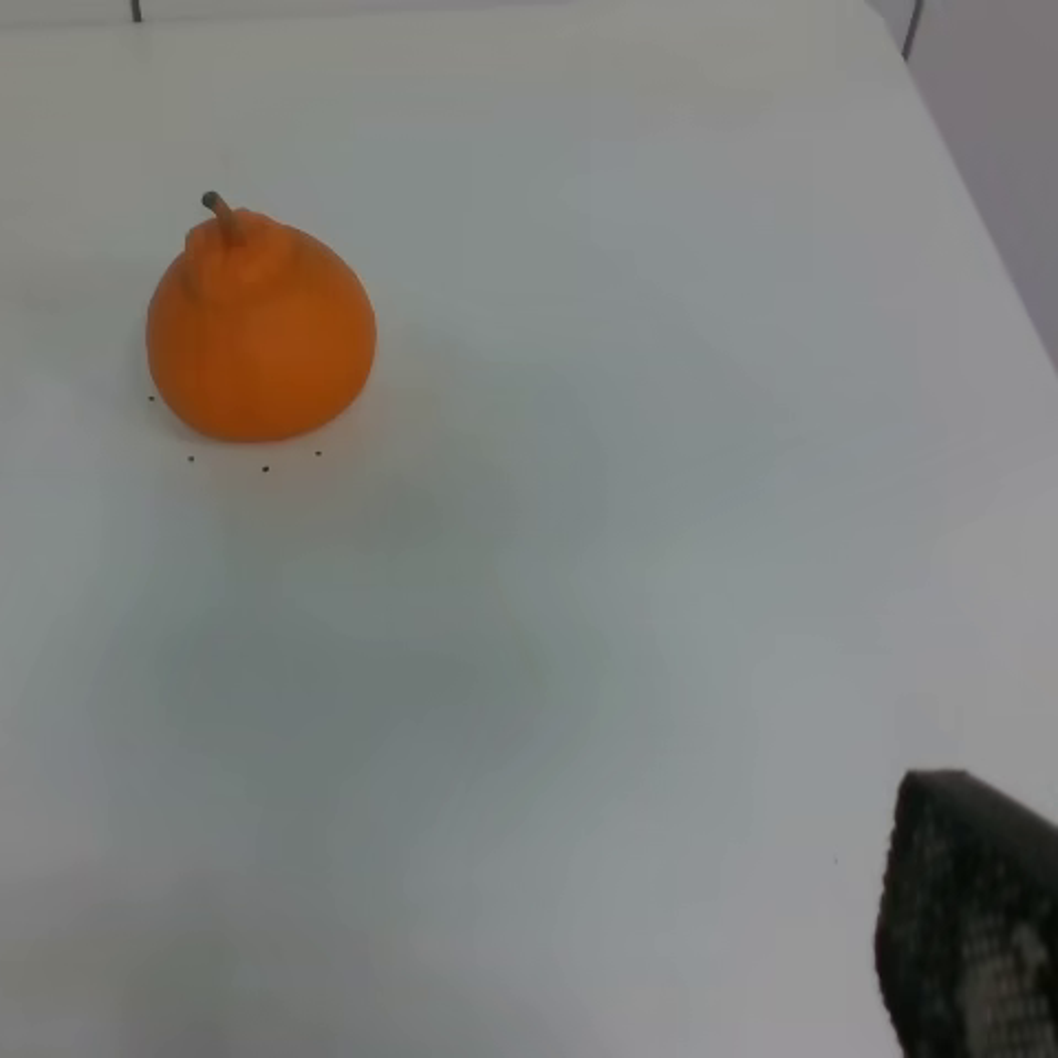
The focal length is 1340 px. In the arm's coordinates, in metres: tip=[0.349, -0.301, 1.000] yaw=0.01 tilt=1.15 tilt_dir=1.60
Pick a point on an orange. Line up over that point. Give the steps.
Orange: at (261, 331)
Where the gripper would land: below the picture
Error right in the picture ≈ -0.034 m
Error up in the picture ≈ 0.307 m
Picture right, in the arm's axes = (cos(yaw), sin(yaw)) = (cos(0.01), sin(0.01)) = (1.000, 0.010)
Picture up, in the arm's axes = (-sin(yaw), cos(yaw)) = (-0.010, 1.000)
Move = error right × picture right + error up × picture up = -0.034 × (1.000, 0.010) + 0.307 × (-0.010, 1.000) = (-0.037, 0.307) m
New position = tip + move = (0.349, -0.301) + (-0.037, 0.307) = (0.312, 0.006) m
Length of the move = √((-0.037)² + 0.307²) = 0.309 m
Lined up to begin with (within 0.02 m)? 0.309 ≥ 0.02, so no
